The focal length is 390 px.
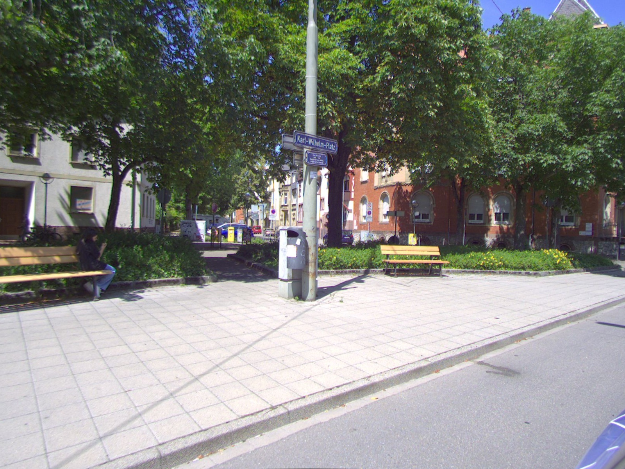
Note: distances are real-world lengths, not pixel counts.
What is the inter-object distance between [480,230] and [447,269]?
868 inches

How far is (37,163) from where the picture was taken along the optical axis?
2273cm

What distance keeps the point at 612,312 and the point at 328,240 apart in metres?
10.1

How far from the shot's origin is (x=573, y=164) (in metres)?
14.1

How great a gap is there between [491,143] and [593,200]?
64.0ft

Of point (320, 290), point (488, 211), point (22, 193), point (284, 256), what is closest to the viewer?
point (284, 256)

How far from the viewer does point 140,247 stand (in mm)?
10114

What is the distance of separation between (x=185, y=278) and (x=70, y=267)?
210 centimetres

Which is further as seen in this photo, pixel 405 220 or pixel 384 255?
pixel 405 220

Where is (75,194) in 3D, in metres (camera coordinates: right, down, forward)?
(-14.84, -2.40, 24.21)

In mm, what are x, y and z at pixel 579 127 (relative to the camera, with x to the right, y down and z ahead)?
(12990, -5007, 18820)

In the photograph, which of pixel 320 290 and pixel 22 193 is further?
pixel 22 193

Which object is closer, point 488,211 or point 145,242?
point 145,242

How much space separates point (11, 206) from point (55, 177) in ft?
9.16

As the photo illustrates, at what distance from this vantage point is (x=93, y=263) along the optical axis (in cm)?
631

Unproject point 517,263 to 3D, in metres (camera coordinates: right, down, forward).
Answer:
(6.81, 0.91, 12.89)

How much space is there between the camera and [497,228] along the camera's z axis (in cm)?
3175

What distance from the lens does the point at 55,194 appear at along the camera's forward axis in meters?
23.4

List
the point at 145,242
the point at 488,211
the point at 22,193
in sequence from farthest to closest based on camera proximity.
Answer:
1. the point at 488,211
2. the point at 22,193
3. the point at 145,242

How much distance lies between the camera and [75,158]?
79.2ft

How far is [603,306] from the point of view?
8.42 m

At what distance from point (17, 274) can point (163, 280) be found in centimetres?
236

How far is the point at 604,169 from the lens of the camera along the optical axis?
1514 cm
